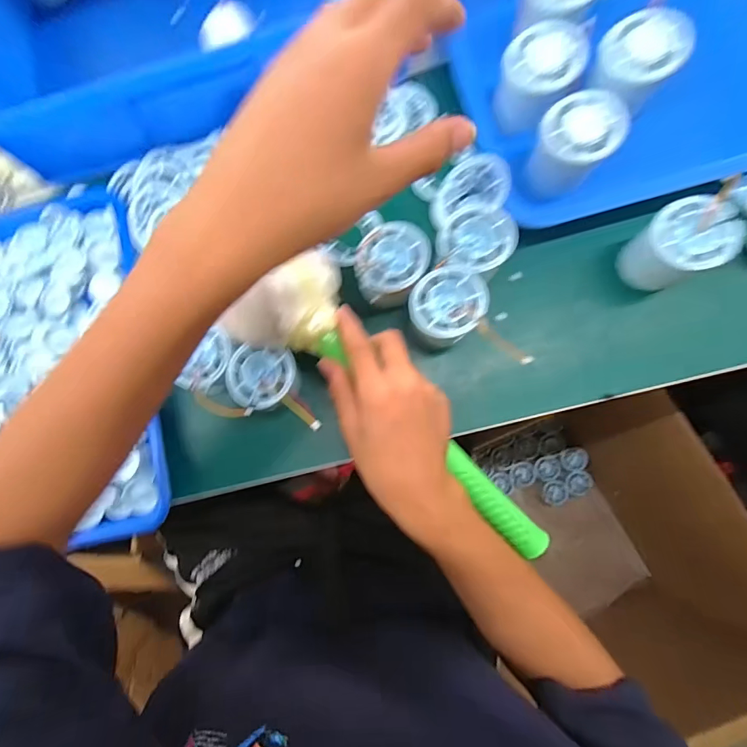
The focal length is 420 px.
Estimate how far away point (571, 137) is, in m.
0.325
